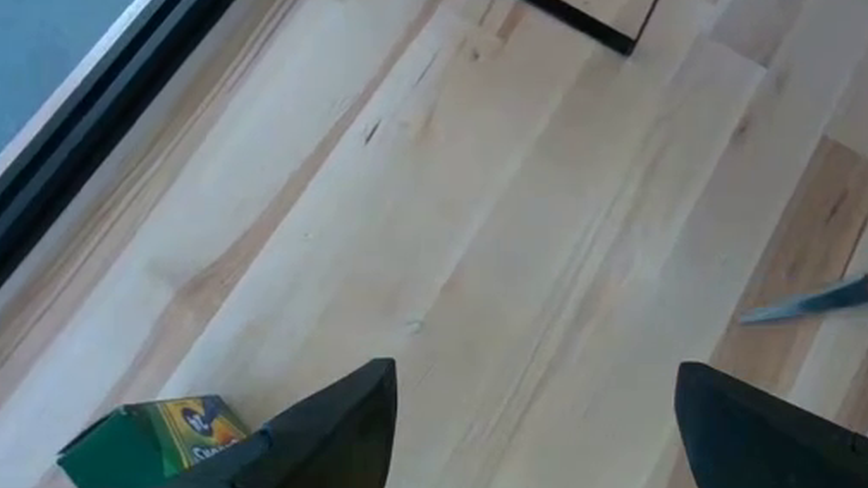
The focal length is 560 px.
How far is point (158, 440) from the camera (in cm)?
19.8
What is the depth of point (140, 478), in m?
0.191
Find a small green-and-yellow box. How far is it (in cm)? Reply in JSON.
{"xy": [158, 442], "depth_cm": 19.7}
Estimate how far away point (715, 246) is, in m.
0.299
